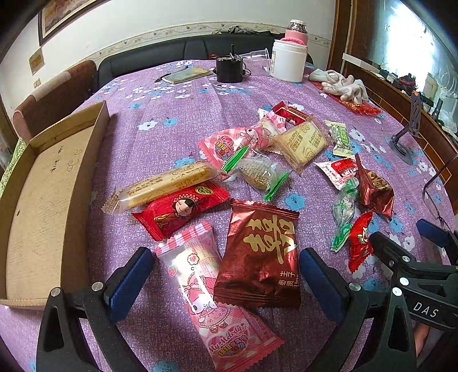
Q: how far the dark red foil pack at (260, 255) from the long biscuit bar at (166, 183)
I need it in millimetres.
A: around 82 millimetres
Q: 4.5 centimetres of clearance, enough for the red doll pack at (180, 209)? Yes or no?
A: yes
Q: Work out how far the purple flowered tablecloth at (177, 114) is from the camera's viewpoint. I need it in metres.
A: around 0.225 metres
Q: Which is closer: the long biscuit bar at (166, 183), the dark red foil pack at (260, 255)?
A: the dark red foil pack
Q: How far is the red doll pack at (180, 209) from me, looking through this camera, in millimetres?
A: around 117 millimetres
